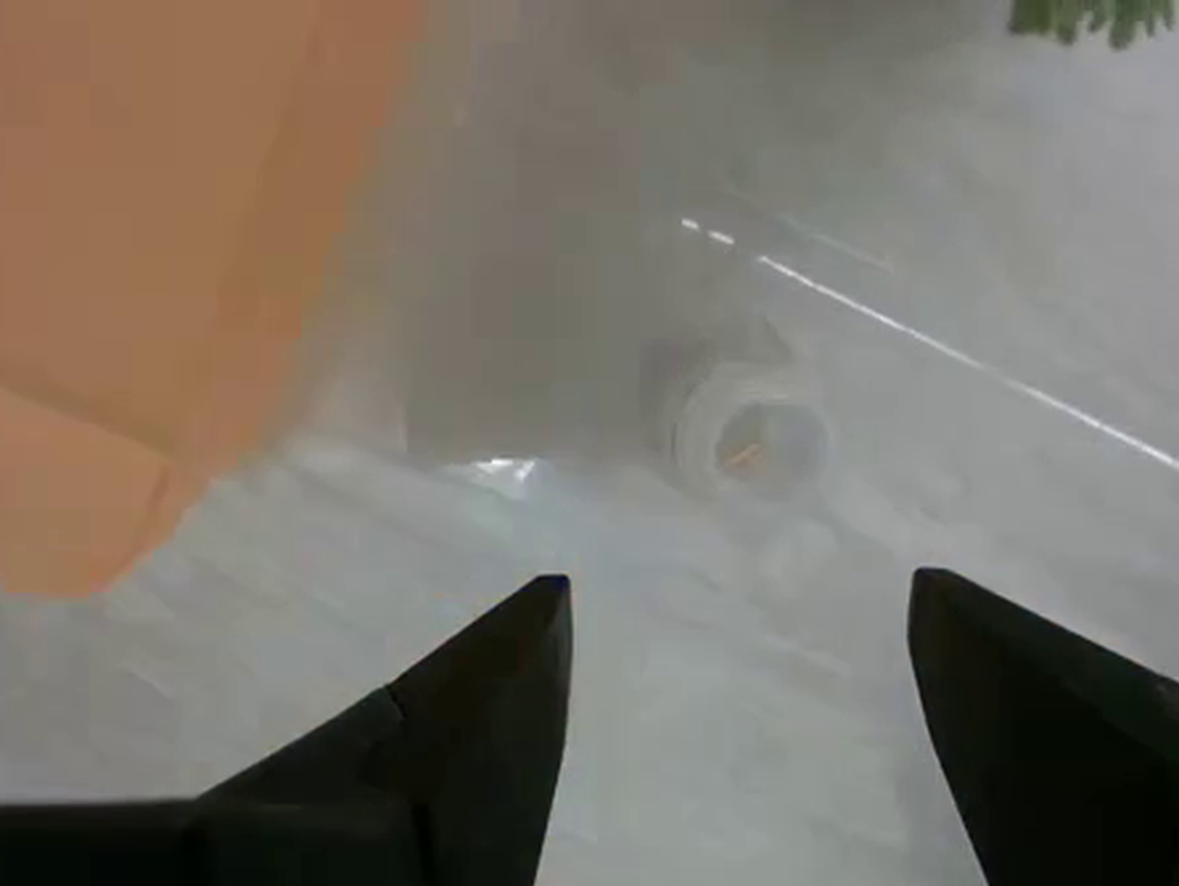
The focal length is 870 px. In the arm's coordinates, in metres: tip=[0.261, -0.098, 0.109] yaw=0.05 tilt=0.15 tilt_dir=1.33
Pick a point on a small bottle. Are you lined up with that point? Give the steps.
Small bottle: at (744, 421)
Going straight down, the gripper lands at: (700, 451)
Gap right in the image ≈ 0.010 m
Gap up in the image ≈ 0.007 m
Image right, in the arm's axes = (cos(yaw), sin(yaw)) = (cos(0.05), sin(0.05)) = (0.999, 0.050)
Image up, in the arm's axes = (-sin(yaw), cos(yaw)) = (-0.050, 0.999)
Move = gap right × image right + gap up × image up = 0.010 × (0.999, 0.050) + 0.007 × (-0.050, 0.999) = (0.010, 0.007) m
Goal = tip + move = (0.261, -0.098) + (0.010, 0.007) = (0.271, -0.091) m
Length of the move = √(0.010² + 0.007²) = 0.012 m
Lined up (within 0.02 m)? 0.012 < 0.02, so yes
